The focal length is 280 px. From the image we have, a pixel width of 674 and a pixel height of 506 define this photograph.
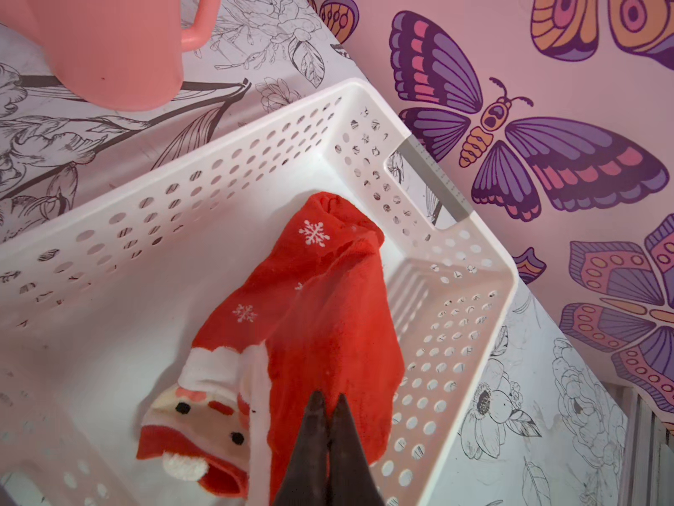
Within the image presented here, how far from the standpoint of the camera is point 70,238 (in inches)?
4.86

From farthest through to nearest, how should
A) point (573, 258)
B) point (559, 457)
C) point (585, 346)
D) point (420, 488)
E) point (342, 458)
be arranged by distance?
point (585, 346)
point (573, 258)
point (559, 457)
point (420, 488)
point (342, 458)

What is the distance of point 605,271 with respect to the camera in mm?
350

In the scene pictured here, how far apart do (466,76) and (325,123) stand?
203 millimetres

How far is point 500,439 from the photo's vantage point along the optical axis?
288 mm

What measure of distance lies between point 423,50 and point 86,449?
455mm

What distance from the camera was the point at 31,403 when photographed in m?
0.134

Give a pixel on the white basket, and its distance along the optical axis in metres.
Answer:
(200, 175), 0.164 metres

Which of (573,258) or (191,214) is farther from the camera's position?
(573,258)

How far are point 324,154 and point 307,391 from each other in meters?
0.243

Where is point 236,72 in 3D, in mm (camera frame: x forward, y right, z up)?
(284, -103, 173)

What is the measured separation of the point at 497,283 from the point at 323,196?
16.8 centimetres

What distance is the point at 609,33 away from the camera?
0.820ft

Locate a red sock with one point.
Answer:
(331, 314)

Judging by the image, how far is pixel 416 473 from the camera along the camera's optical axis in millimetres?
159

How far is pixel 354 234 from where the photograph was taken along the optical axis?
23.8 centimetres

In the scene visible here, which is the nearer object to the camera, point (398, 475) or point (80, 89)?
point (398, 475)

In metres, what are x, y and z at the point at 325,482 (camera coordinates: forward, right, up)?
(0.063, -0.003, -0.047)

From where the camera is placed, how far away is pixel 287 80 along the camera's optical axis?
311 mm
